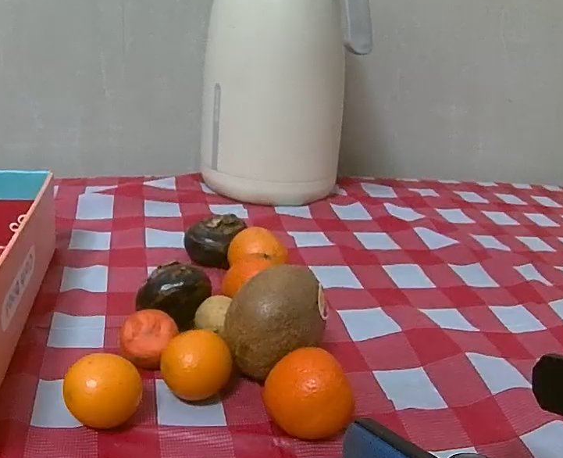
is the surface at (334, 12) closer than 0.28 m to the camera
No.

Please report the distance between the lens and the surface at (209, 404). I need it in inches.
Somewhere near 10.0 in.

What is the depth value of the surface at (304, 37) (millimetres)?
It's about 471 mm away.

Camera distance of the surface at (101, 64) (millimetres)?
Looks like 568 mm.

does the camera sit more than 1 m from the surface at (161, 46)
No.

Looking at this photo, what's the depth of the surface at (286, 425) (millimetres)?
About 230 mm from the camera.

